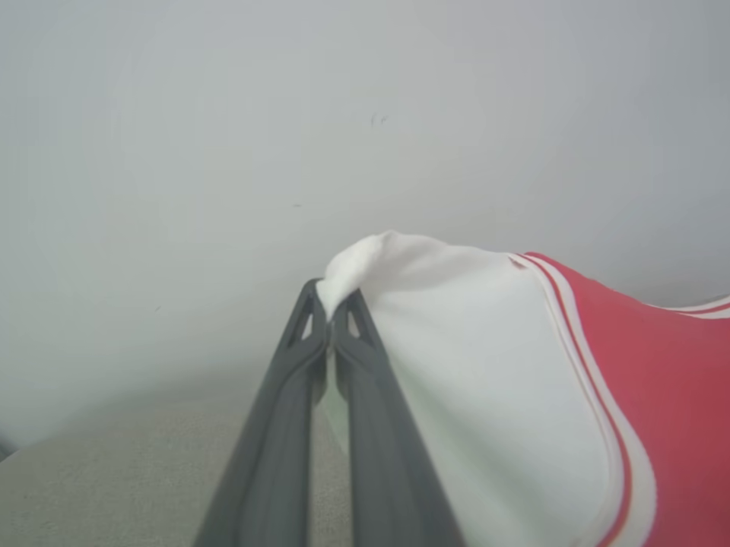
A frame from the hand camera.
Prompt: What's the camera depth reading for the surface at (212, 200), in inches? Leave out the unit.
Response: 17

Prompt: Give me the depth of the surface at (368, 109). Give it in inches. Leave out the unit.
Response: 16

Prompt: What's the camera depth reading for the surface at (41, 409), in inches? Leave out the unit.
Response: 21

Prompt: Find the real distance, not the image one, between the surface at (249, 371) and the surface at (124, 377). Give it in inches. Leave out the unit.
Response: 7

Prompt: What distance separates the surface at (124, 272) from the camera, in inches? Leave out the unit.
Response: 18

